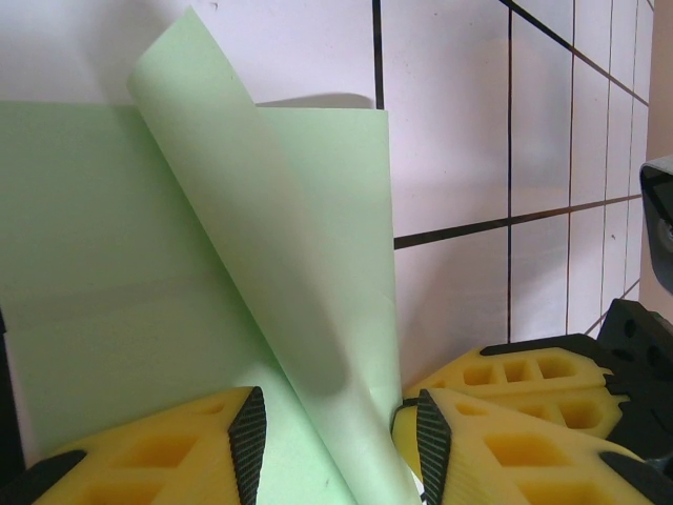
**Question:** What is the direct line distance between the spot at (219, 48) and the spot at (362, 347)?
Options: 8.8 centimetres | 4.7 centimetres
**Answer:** 8.8 centimetres

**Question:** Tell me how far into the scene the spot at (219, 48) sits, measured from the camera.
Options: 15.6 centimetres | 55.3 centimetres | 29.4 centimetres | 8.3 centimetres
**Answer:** 8.3 centimetres

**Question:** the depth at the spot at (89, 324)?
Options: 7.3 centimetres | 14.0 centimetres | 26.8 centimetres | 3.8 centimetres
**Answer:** 7.3 centimetres

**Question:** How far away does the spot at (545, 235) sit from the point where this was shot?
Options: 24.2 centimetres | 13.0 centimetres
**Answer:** 24.2 centimetres

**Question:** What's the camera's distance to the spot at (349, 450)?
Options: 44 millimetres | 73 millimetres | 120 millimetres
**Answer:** 120 millimetres

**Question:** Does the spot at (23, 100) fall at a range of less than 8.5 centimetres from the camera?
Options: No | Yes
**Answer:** Yes

